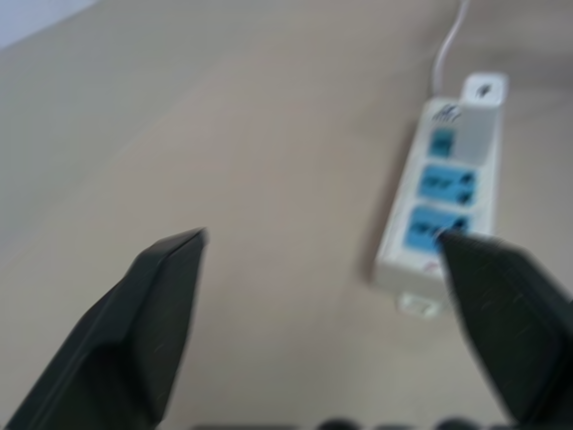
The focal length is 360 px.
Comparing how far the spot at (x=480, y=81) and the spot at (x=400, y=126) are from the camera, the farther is the spot at (x=400, y=126).
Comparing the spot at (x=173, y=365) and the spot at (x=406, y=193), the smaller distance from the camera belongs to the spot at (x=173, y=365).
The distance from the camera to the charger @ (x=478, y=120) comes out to 21.4 centimetres.
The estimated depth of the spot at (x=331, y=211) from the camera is 26.0 centimetres.
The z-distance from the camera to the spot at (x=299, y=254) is 23.7 centimetres.
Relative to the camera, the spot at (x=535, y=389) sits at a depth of 6.3 centimetres.
